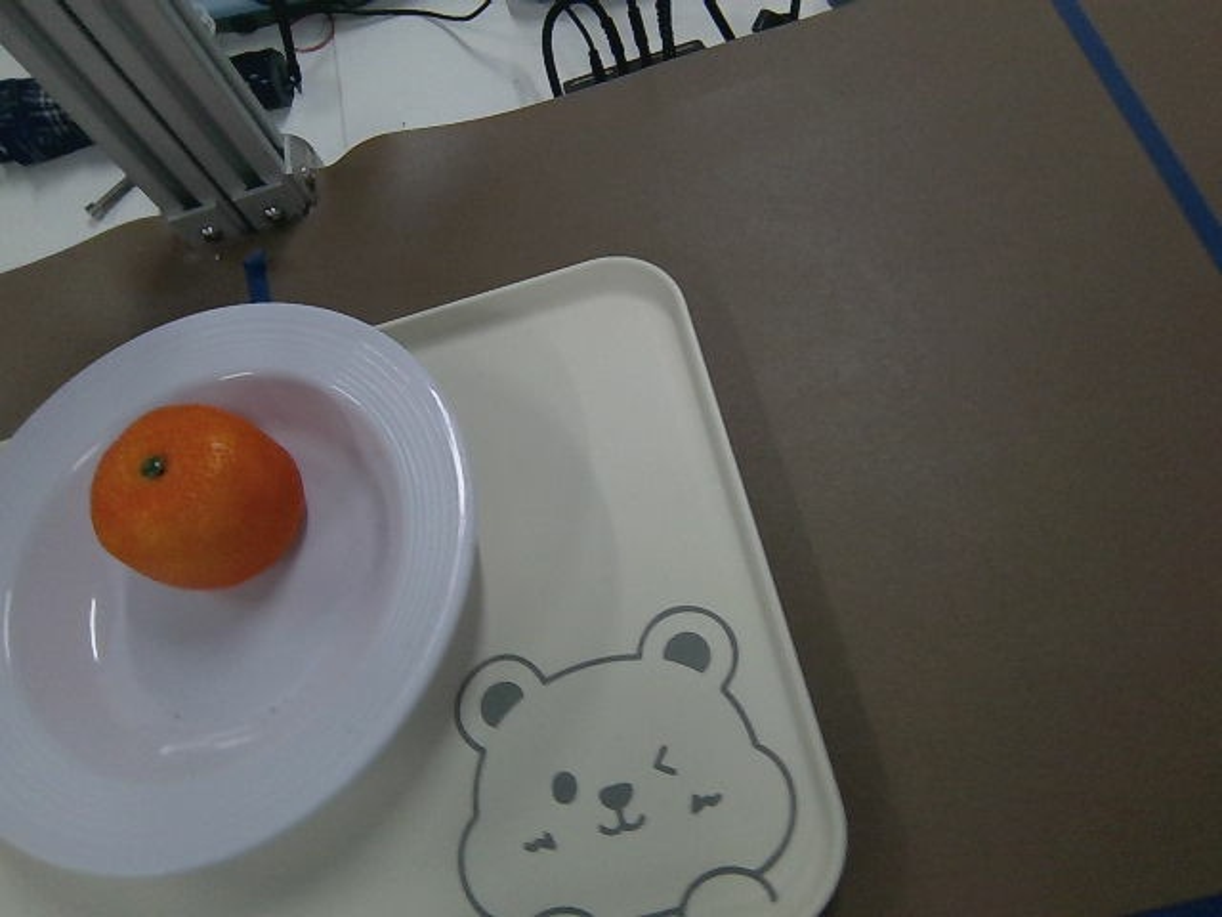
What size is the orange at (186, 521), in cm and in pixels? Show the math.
Physical size ≈ 6.8 cm
Edges: (157, 580), (239, 416)
Size in the image = √((239 − 157)² + (580 − 416)²) = 183 px
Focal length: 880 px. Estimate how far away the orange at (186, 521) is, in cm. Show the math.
Distance from the camera = focal length × physical size / size in the image = 880 × 6.8 / 183 = 32.7 cm
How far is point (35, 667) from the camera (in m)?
0.365
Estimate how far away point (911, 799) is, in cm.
28.6
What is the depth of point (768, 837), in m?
0.287
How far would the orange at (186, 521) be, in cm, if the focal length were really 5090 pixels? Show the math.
Distance from the camera = focal length × physical size / size in the image = 5090 × 6.8 / 183 = 189.1 cm
